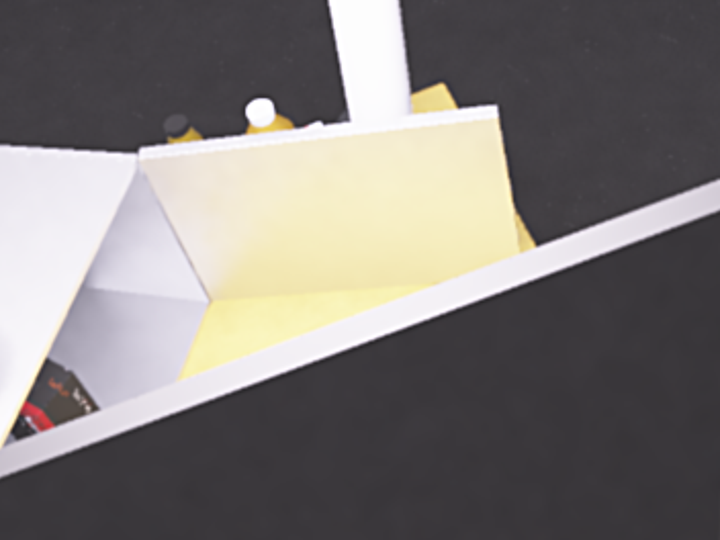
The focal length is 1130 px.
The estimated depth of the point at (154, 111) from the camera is 8.5 ft.
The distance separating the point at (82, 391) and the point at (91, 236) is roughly 0.5 ft.
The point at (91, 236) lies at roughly 3.6 ft from the camera.
